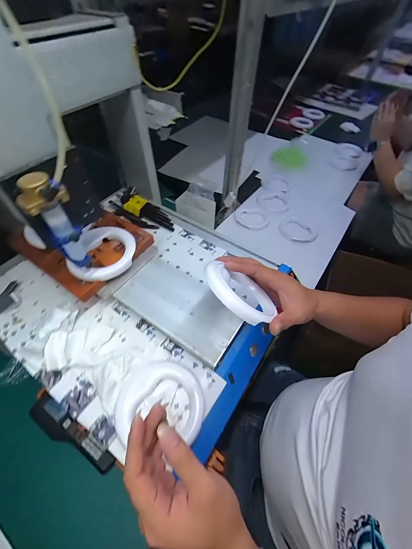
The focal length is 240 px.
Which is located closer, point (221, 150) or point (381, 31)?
point (221, 150)

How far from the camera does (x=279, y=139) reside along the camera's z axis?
1288 millimetres

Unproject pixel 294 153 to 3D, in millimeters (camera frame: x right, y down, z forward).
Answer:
(417, -574, 1114)

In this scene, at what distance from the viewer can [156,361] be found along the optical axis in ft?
1.309

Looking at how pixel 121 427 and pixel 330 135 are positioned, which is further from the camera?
pixel 330 135

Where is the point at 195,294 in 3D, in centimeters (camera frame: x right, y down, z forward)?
(-2.1, 3.8, 45.4)

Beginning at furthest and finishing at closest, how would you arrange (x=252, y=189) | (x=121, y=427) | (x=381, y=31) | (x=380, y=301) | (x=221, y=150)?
1. (x=381, y=31)
2. (x=221, y=150)
3. (x=252, y=189)
4. (x=380, y=301)
5. (x=121, y=427)

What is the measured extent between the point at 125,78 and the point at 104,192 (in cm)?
44.3

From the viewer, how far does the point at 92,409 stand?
0.364 m

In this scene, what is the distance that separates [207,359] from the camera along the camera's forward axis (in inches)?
14.96

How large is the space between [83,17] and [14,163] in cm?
28.9

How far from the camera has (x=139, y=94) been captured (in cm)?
48.5

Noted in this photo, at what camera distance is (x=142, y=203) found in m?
0.613

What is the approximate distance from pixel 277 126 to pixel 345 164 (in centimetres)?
49.8

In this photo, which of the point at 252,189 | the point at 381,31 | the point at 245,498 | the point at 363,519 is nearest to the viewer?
the point at 363,519

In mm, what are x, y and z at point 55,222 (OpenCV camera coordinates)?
(-214, -74, 335)

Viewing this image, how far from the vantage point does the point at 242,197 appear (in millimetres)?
1025

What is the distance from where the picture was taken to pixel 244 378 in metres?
0.426

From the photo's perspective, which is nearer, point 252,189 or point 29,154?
point 29,154

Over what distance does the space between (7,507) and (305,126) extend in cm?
190.1

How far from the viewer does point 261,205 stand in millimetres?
925

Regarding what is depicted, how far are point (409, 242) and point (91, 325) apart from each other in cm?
134.4

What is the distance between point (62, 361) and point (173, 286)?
0.724 feet
